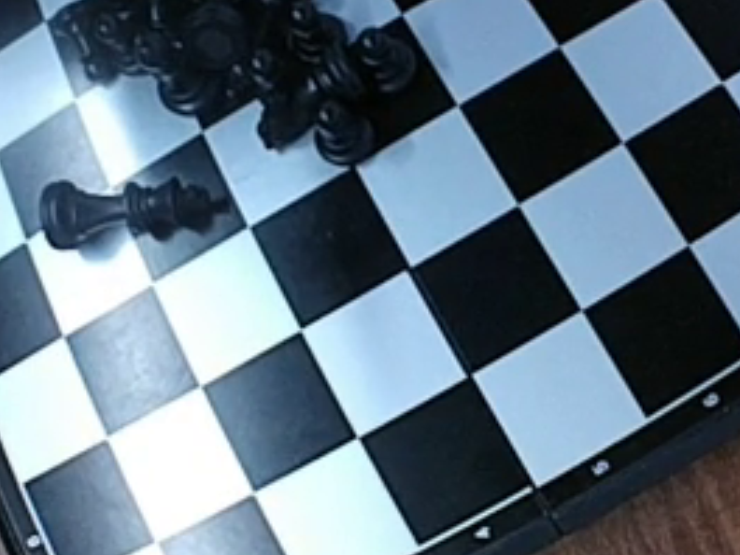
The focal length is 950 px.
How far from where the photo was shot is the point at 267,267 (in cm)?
25.2

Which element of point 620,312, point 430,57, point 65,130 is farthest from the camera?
point 65,130

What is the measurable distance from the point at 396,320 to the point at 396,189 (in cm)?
3.4

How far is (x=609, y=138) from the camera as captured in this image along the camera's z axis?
23.8cm

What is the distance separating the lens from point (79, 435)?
0.256 metres

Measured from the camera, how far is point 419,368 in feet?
0.787

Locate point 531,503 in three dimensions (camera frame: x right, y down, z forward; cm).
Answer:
(3.9, 5.6, 22.9)

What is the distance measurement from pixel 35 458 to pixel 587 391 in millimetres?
153

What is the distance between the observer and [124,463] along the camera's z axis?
0.252 m

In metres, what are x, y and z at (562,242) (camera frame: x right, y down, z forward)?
(0.048, -0.009, 0.237)

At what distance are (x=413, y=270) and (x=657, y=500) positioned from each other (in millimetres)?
88

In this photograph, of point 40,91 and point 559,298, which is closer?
point 559,298

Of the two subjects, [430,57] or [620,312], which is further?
[430,57]

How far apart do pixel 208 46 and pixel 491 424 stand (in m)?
0.122

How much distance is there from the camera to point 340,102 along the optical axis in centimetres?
24.2

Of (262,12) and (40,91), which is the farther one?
(40,91)

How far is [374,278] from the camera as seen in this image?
0.806 ft

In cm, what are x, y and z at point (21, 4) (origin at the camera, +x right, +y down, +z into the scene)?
(-11.4, -8.5, 28.4)

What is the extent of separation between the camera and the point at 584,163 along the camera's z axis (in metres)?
0.239

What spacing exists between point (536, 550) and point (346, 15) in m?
0.152

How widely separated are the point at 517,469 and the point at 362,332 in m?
0.052

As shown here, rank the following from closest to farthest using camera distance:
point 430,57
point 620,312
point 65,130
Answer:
point 620,312 < point 430,57 < point 65,130

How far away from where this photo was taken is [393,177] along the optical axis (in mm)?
249
